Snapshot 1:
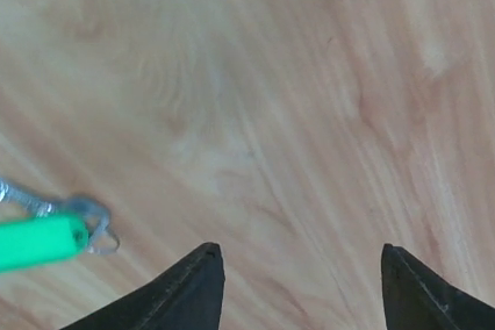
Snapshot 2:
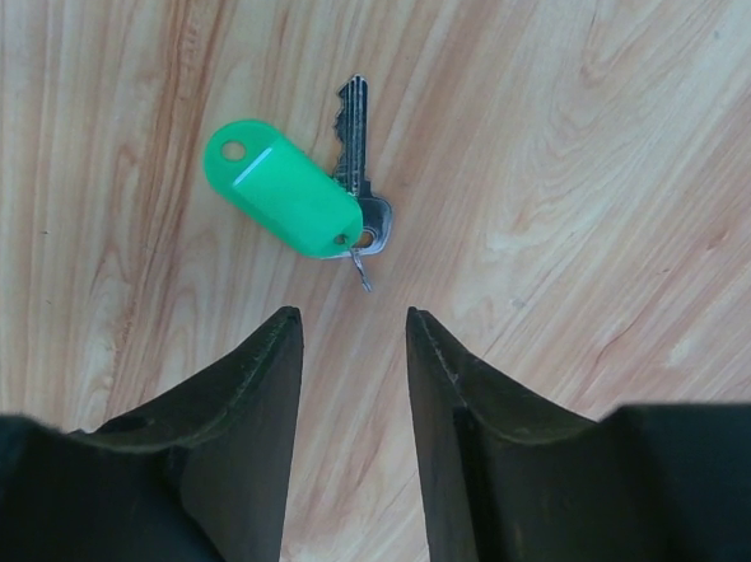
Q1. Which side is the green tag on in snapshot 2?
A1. Left.

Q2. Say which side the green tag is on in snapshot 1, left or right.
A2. Left.

